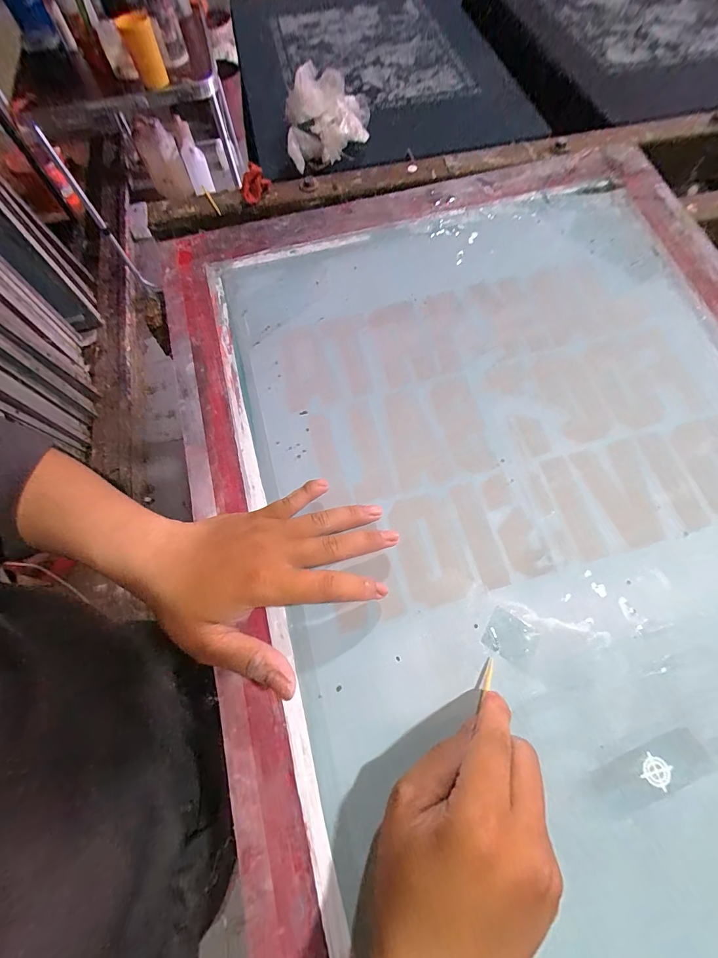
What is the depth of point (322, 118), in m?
0.42
